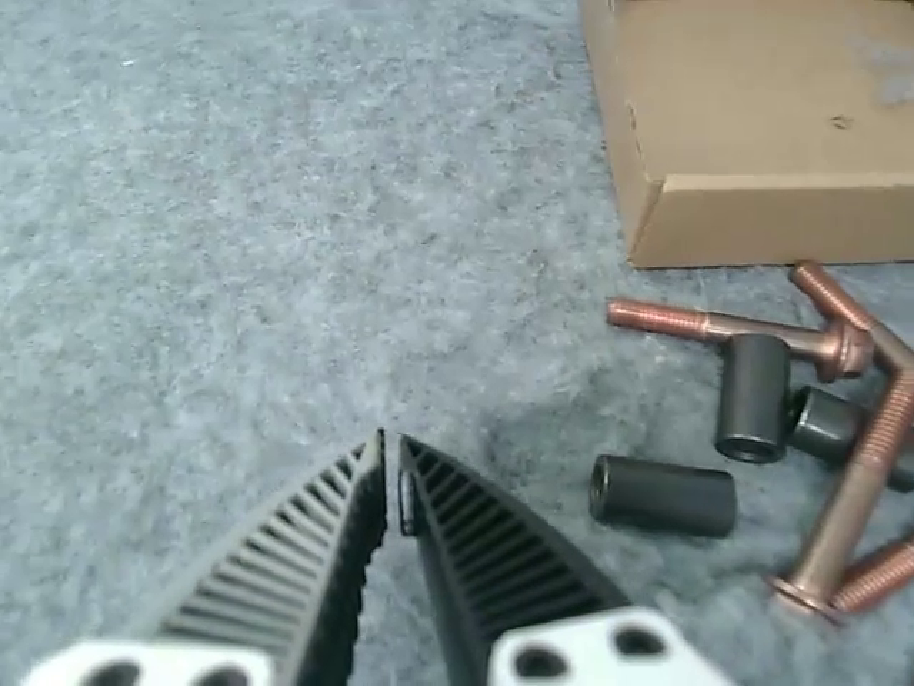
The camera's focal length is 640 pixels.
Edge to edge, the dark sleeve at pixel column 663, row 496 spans 1.6 centimeters.
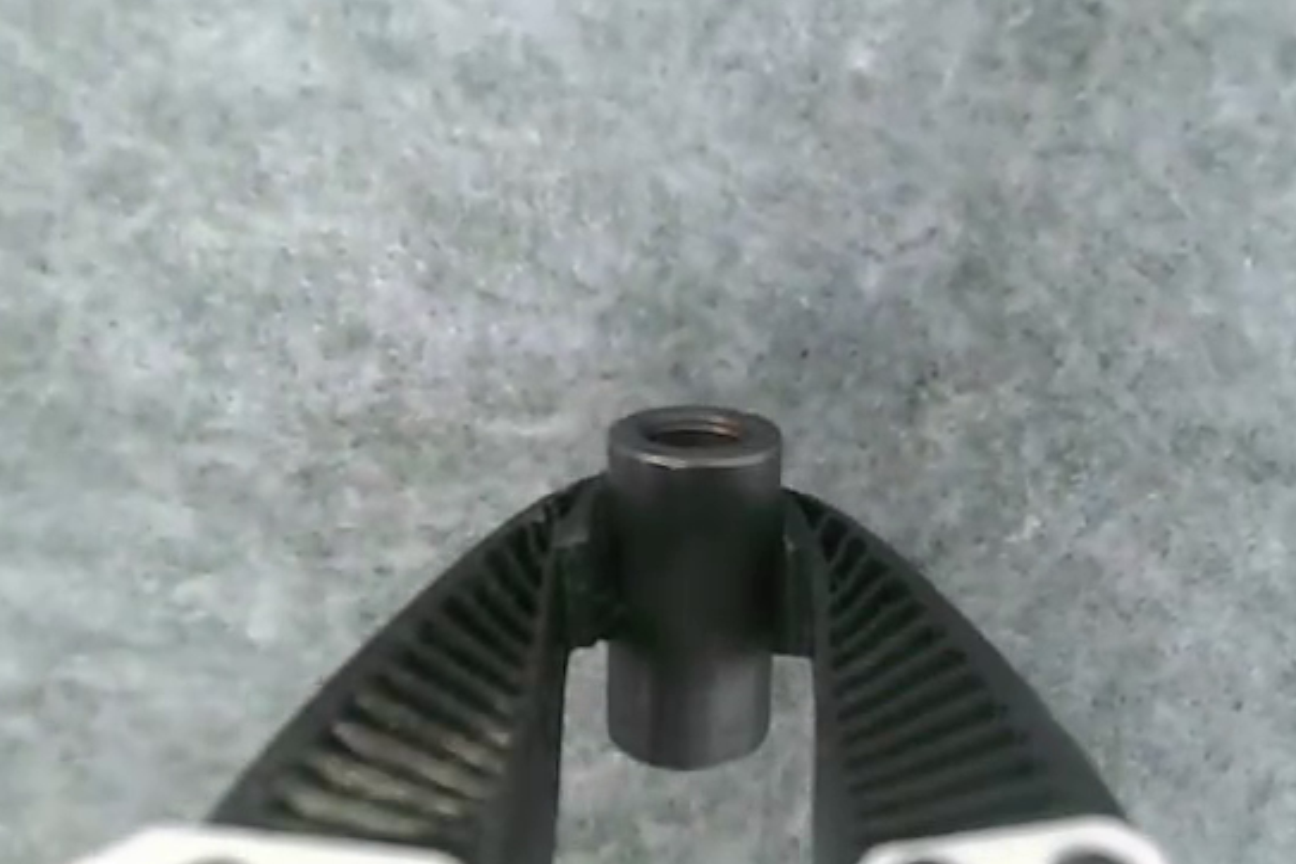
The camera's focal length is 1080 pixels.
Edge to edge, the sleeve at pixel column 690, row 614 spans 1.9 centimeters.
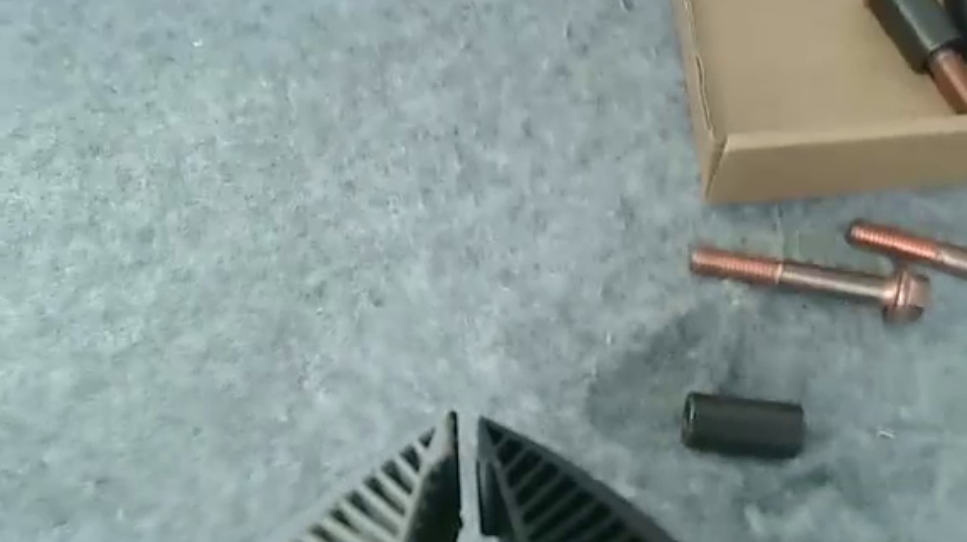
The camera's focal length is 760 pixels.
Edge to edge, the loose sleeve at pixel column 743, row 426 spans 1.7 centimeters.
